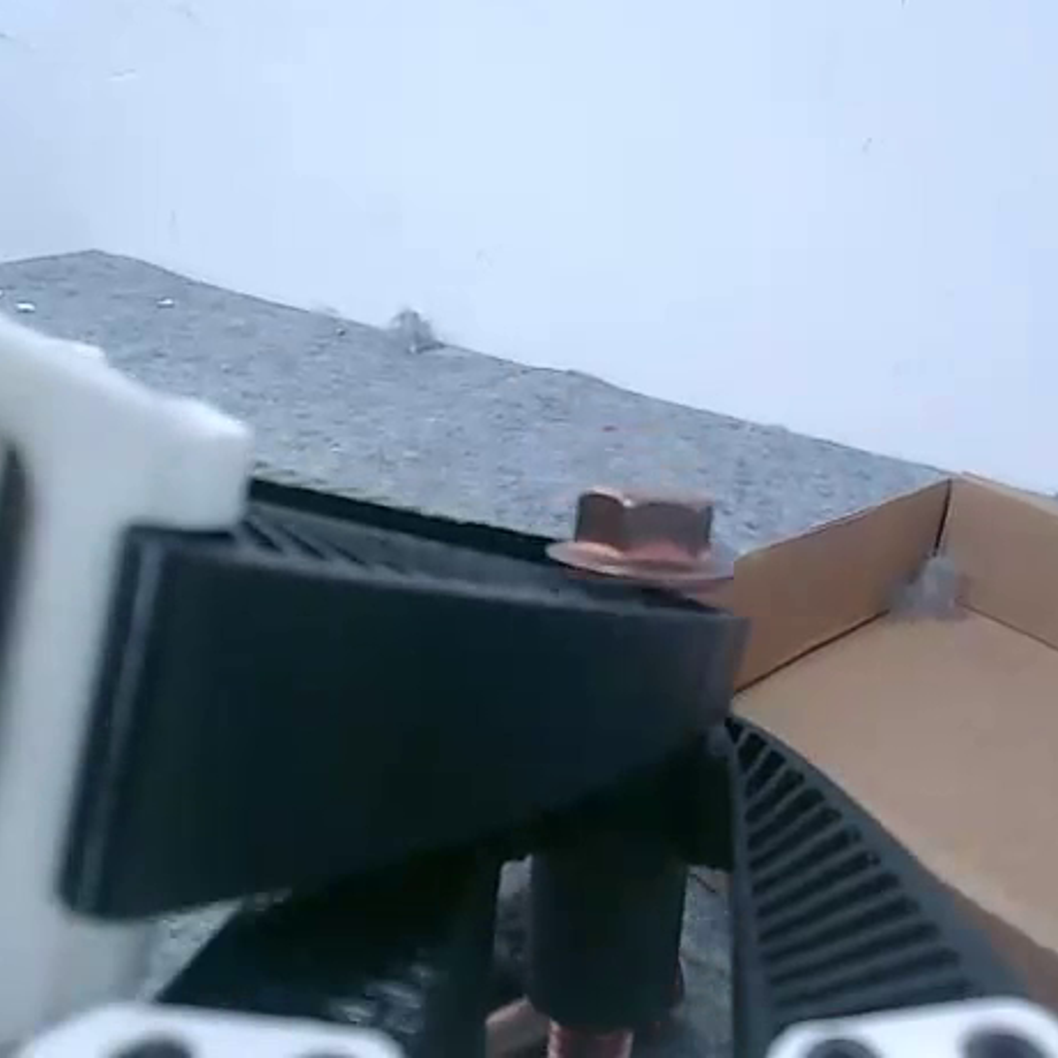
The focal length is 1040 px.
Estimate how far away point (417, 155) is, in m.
0.532
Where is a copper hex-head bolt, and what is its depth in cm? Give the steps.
Location: (642, 539)
Edge pixels: (639, 580), (646, 493)
Size in the image = sqrt((646 - 639)**2 + (580 - 493)**2) = 87 px
True size ~ 1.1 cm
Distance from the camera = focal length * true size / size in the image = 1040 * 1.1 / 87 = 13.1 cm
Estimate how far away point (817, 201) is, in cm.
43.4
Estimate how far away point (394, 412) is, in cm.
46.6
